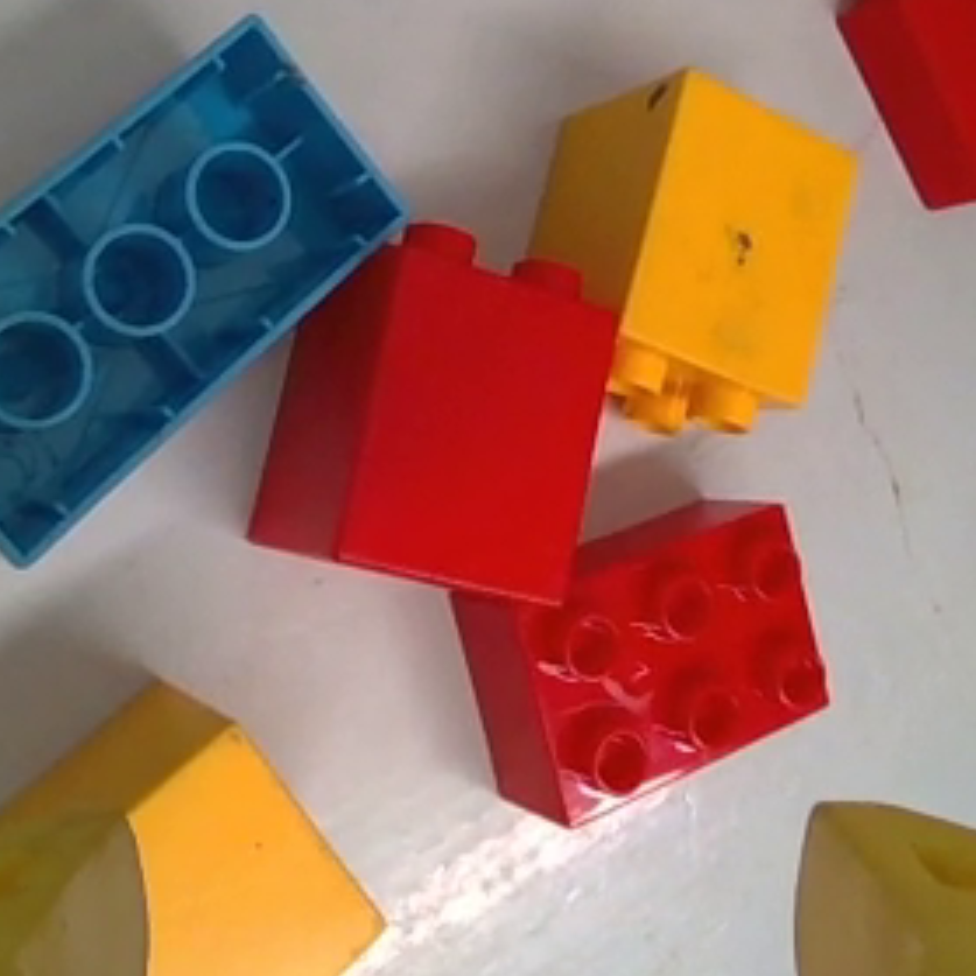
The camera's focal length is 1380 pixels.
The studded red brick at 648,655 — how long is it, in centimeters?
5.0 centimeters
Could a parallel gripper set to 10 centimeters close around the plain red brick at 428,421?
yes
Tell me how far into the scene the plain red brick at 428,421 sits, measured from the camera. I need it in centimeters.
16.4 centimeters
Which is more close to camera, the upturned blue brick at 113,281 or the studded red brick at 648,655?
the upturned blue brick
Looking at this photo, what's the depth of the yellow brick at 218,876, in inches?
5.9 inches
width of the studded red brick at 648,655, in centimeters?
3.5 centimeters
